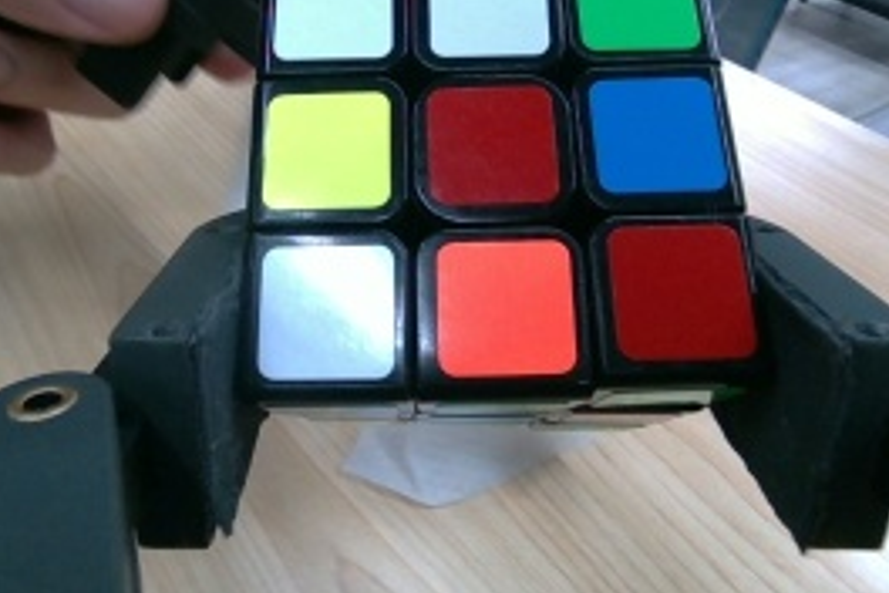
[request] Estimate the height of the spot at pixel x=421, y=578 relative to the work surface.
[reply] 0mm
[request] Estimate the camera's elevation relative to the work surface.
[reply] 170mm
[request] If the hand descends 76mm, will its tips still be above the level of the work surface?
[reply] yep
